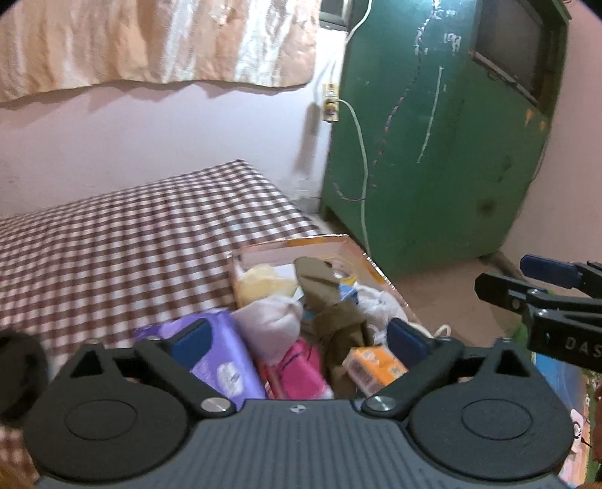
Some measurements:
1. Which is at a greater distance from the camera, the cardboard box @ (294, 245) or the purple packet @ (222, 357)?
the cardboard box
2. whats closer to the camera the orange tissue pack @ (374, 364) or the surface at (374, 199)
the orange tissue pack @ (374, 364)
3. Find the distance between the pink packet @ (301, 372) and the camera. Answer in cm. Don't use digits.
twenty-one centimetres
4. what is distance of the surface at (432, 355) to the camera
Answer in cm. Don't use digits.
eight centimetres
